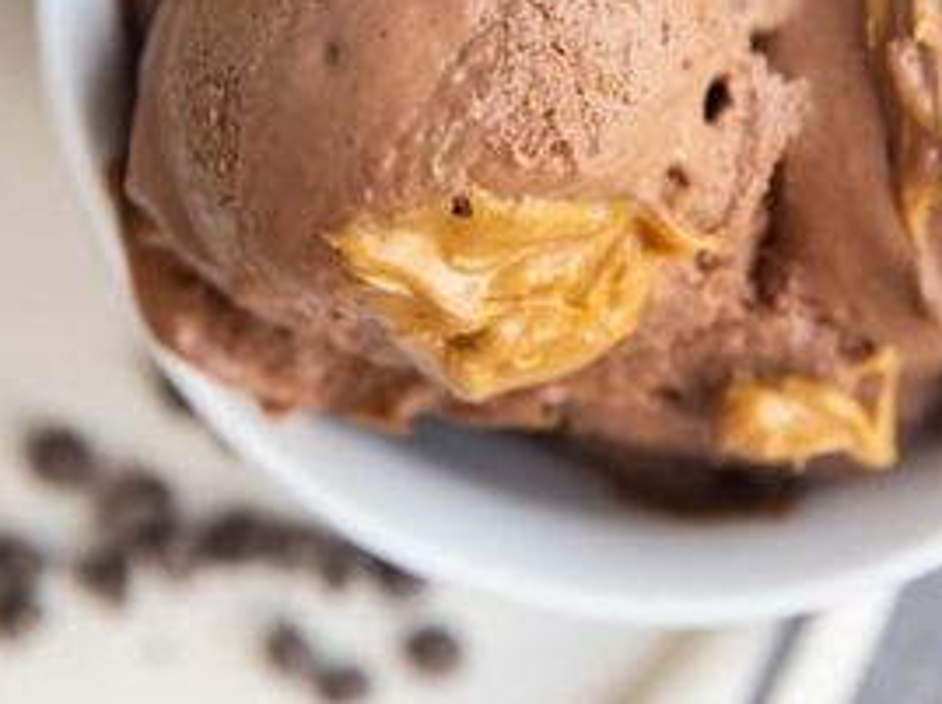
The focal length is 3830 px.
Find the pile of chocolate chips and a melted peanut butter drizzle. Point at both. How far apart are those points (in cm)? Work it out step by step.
Pile of chocolate chips: pixel (155, 548), depth ~ 42.1 cm
Melted peanut butter drizzle: pixel (509, 281), depth ~ 32.4 cm
Gap in the image plane ~ 5.4 cm
Depth gap = 42.1 - 32.4 = 9.7 cm
Straight-line distance = sqrt(gap in the image plane**2 + depth gap**2) = sqrt(5.4**2 + 9.7**2) = 11.1 cm
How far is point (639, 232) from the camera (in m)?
0.328
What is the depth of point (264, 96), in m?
0.321
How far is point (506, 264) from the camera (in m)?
0.323
